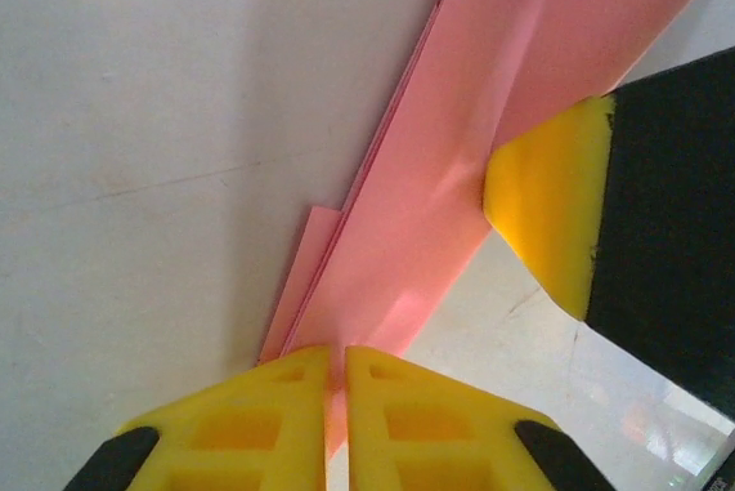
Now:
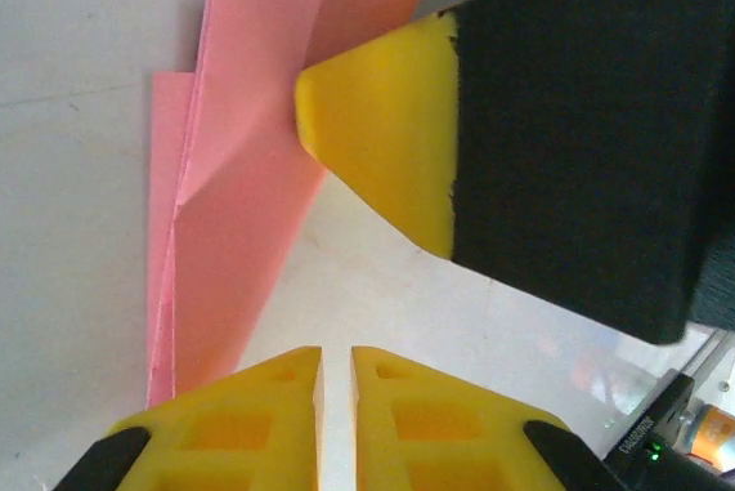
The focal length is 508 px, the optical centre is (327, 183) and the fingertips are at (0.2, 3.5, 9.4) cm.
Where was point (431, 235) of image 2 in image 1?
[570, 295]
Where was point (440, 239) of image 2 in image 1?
[578, 298]
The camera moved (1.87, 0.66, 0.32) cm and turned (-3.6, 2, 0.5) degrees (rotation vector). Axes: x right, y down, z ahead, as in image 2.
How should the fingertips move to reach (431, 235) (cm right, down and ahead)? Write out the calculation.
In image 1: (570, 295)
Lens distortion: small
With the camera's turn undone = (570, 295) rotated by (3.6, -2, -0.5) degrees = (547, 258)
Disparity in x = 547 - 431 = 116 px
Pixels from centre = 547 - 327 = 220 px
Depth = (focal length * move right - pixels from centre * move ahead) / disparity = (508 * 1.87 - 220 * 0.32) / 116 = (949.96 - 70.4) / 116 = 879.56 / 116 = 7.6 cm
Right of the camera = (x - centre x) * depth / focal length = (431 - 327) * 7.6 / 508 = 1.6 cm
Down from the camera = (y - centre y) * depth / focal length = (235 - 183) * 7.6 / 508 = 0.8 cm
Offset = (right, down, depth) - fingertips = (1.6, 0.8, 7.6) - (0.2, 3.5, 9.4) = (1.4, -2.7, -1.8) cm
Between the fingers? no
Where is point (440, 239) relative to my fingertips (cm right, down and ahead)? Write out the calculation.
In image 1: (578, 298)
Lens distortion: small
With the camera's turn undone = (578, 298) rotated by (3.6, -2, -0.5) degrees = (554, 261)
Disparity in x = 554 - 440 = 114 px
Pixels from centre = 554 - 327 = 227 px
Depth = (focal length * move right - pixels from centre * move ahead) / disparity = (508 * 1.87 - 227 * 0.32) / 114 = (949.96 - 72.64) / 114 = 877.32 / 114 = 7.7 cm
Right of the camera = (x - centre x) * depth / focal length = (440 - 327) * 7.7 / 508 = 1.7 cm
Down from the camera = (y - centre y) * depth / focal length = (239 - 183) * 7.7 / 508 = 0.8 cm
Offset = (right, down, depth) - fingertips = (1.7, 0.8, 7.7) - (0.2, 3.5, 9.4) = (1.5, -2.7, -1.7) cm
Between the fingers? no
